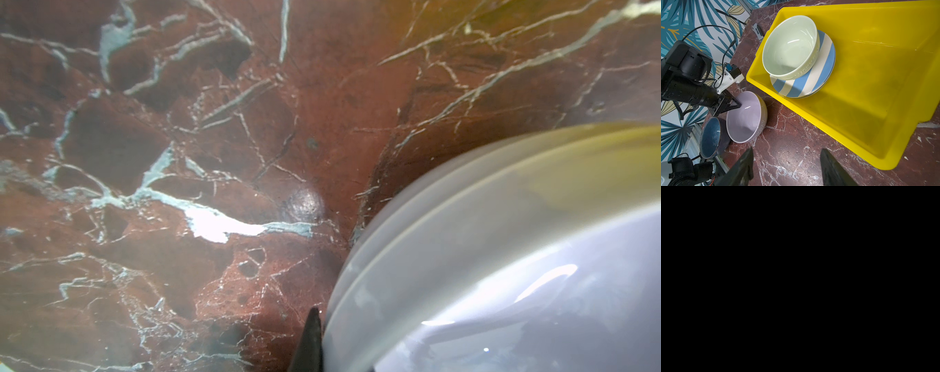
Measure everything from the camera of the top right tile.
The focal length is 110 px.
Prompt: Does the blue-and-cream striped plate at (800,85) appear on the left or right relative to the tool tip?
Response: My answer: right.

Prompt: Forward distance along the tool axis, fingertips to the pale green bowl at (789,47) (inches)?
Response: Looks like 11.4 in.

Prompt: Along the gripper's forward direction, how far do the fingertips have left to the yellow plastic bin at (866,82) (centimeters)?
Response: 17.2 cm from the fingertips.

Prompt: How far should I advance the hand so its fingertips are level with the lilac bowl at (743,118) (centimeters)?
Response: It's 26.8 cm.

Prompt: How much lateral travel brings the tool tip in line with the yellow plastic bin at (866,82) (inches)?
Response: About 7.7 in right.

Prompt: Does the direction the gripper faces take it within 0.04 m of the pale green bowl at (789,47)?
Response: no

